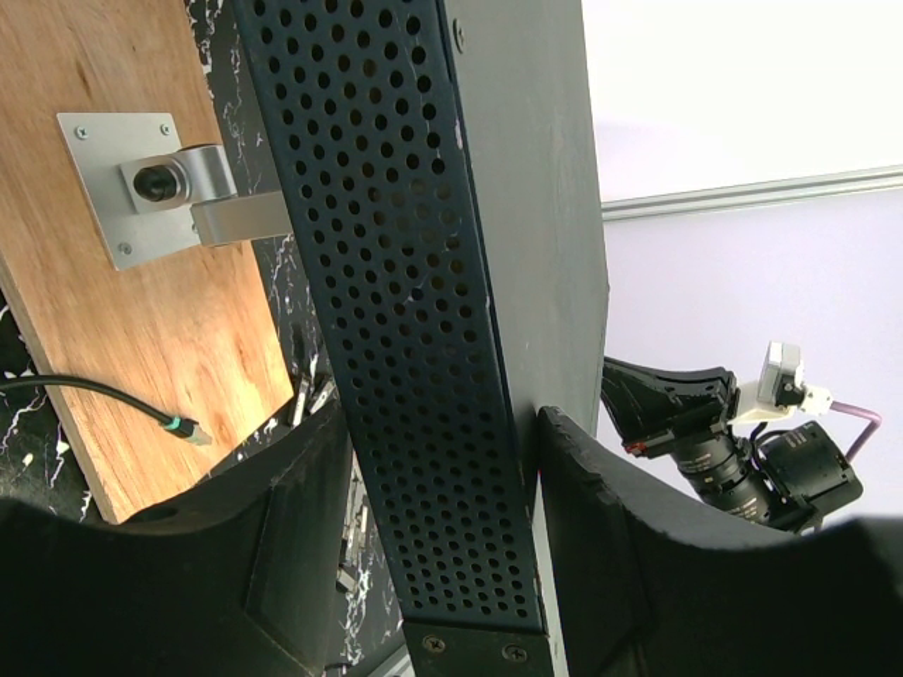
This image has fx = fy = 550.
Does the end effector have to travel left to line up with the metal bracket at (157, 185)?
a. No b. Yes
b
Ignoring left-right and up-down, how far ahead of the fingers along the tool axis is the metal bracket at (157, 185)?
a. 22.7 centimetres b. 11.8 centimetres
a
